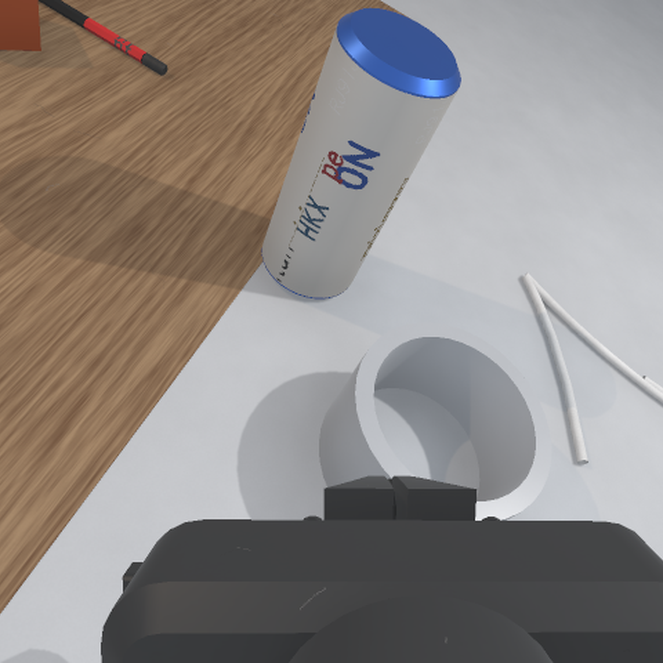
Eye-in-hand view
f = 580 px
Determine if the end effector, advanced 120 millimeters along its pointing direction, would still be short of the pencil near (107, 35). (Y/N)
Y.
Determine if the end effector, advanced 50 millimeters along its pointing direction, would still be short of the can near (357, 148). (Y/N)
Y.
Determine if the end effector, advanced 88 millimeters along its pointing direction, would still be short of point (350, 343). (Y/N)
Y.
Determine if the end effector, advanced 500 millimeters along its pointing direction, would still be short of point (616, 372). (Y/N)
N.
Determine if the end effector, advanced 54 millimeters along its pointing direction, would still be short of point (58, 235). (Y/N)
Y.
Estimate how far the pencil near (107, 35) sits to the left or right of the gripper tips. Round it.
About 16 centimeters left, I think.
